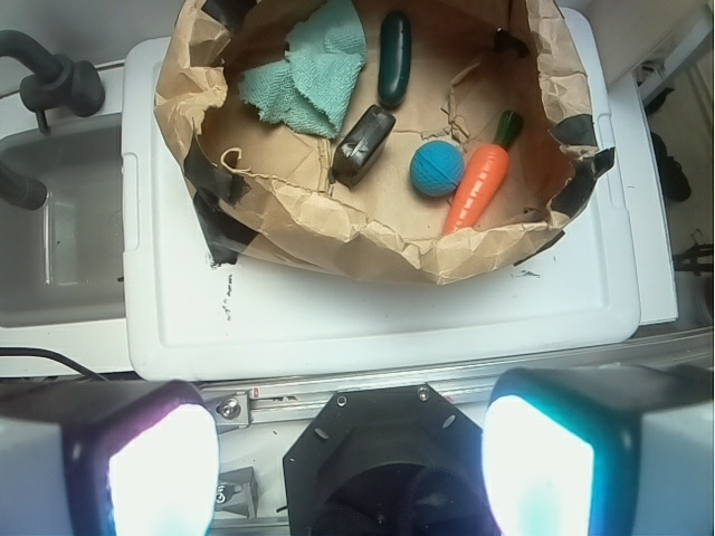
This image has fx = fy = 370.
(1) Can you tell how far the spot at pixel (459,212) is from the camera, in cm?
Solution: Approximately 27.0 cm.
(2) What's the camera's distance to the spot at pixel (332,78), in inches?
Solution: The spot at pixel (332,78) sits about 10.6 in away.
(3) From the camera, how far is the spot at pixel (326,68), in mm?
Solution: It's 270 mm away.
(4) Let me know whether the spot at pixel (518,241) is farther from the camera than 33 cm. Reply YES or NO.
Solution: NO.
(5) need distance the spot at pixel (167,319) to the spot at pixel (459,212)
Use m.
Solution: Looks like 0.239 m.
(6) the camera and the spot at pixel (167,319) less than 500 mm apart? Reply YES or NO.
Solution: YES.
